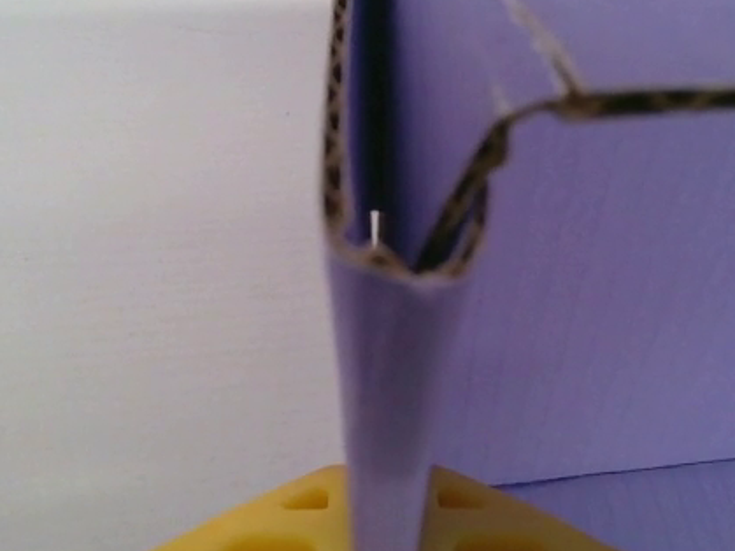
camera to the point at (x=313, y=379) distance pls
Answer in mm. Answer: Seen from the camera, the point at (x=313, y=379) lies at a depth of 211 millimetres.
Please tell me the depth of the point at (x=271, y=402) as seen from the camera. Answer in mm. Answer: From the viewpoint of this photo, the point at (x=271, y=402) is 206 millimetres away.
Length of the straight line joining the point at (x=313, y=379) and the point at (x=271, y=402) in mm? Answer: A straight line from the point at (x=313, y=379) to the point at (x=271, y=402) would be 14 millimetres long.
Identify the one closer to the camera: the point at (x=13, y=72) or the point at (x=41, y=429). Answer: Depth-wise, of the point at (x=13, y=72) and the point at (x=41, y=429), the nearer is the point at (x=41, y=429).
